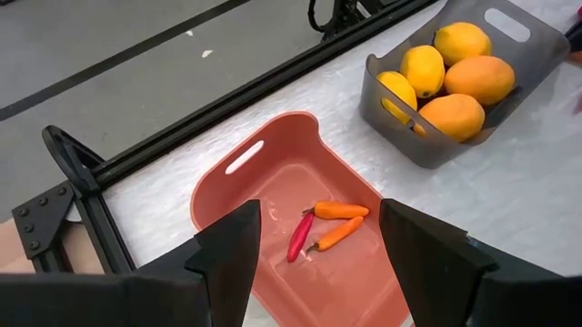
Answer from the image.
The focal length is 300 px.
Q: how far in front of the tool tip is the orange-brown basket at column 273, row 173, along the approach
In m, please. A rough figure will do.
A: 0.21
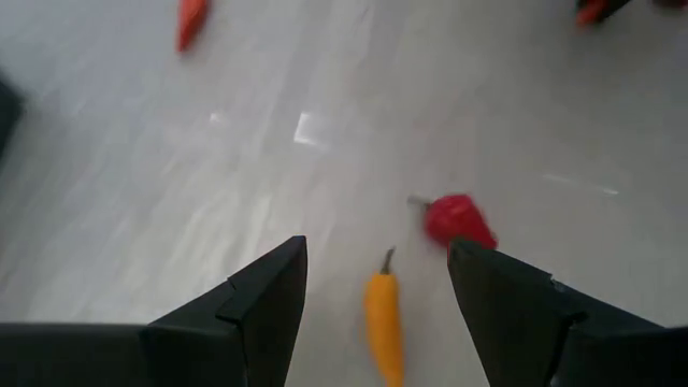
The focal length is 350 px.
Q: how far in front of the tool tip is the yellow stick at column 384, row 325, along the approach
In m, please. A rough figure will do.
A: 0.03
